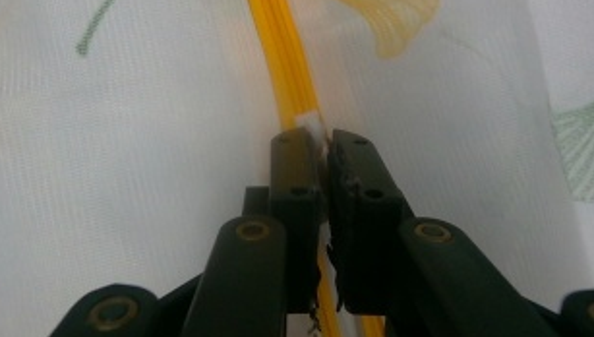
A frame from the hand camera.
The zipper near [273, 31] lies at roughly 115 millimetres from the camera.
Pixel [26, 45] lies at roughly 104 millimetres from the camera.
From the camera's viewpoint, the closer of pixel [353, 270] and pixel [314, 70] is pixel [353, 270].
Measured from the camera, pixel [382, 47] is 117 millimetres away.
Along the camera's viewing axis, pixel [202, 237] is 108 millimetres out.
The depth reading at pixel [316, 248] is 78 millimetres.
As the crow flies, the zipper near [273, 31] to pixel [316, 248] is 66 millimetres.
